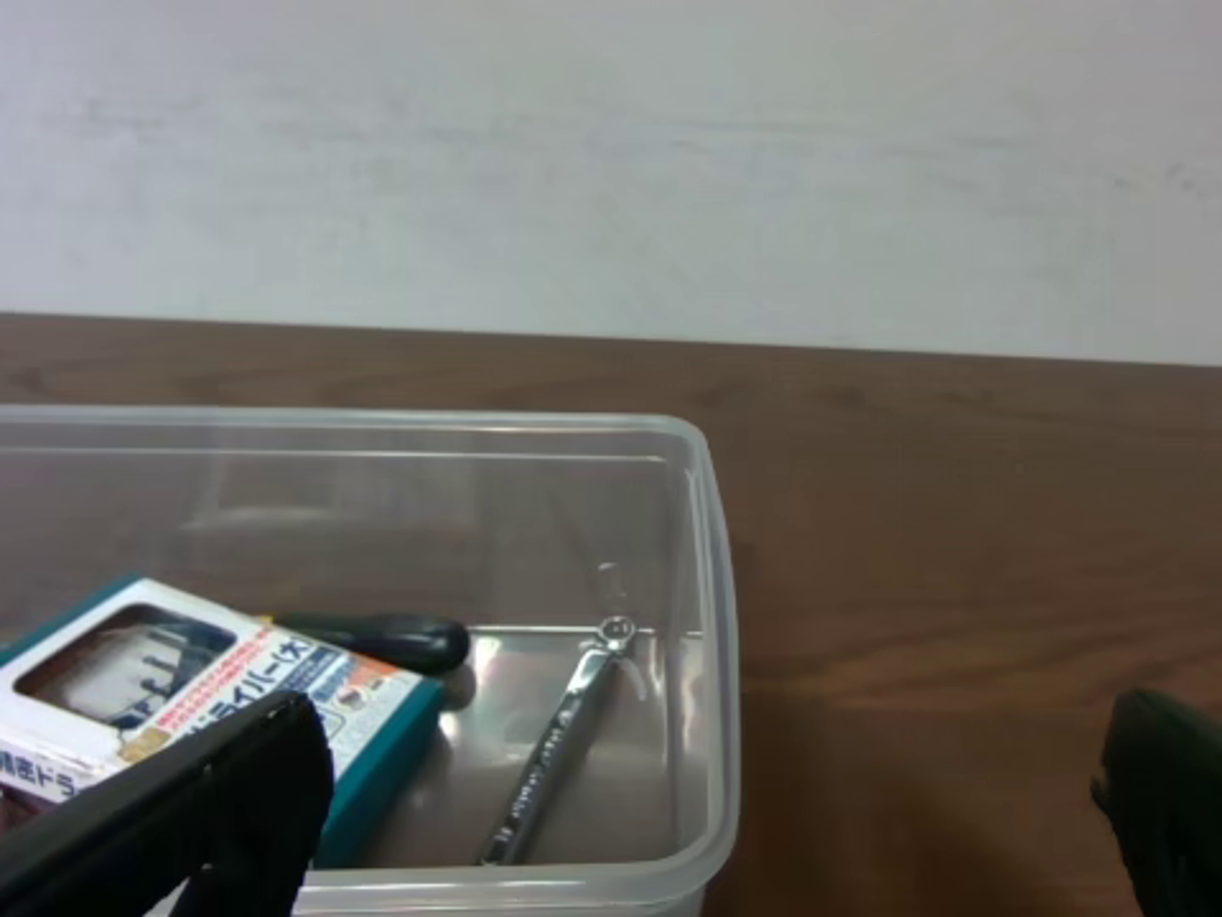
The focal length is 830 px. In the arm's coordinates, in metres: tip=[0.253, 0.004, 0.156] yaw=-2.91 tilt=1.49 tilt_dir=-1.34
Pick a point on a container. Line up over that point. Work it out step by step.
Container: at (714, 612)
Where the gripper would land: below the image
Error right in the image ~ 0.004 m
Error up in the image ~ 0.112 m
Image right, in the arm's axes = (cos(yaw), sin(yaw)) = (cos(-2.91), sin(-2.91)) = (-0.973, -0.230)
Image up, in the arm's axes = (-sin(yaw), cos(yaw)) = (0.230, -0.973)
Move = error right * image right + error up * image up = 0.004 * (-0.973, -0.230) + 0.112 * (0.230, -0.973) = (0.022, -0.110) m
Target = tip + move = (0.253, 0.004) + (0.022, -0.110) = (0.275, -0.106) m
Distance to move = sqrt(0.022**2 + (-0.110)**2) = 0.112 m
Lined up to begin with (within 0.02 m)? 0.112 >= 0.02, so no
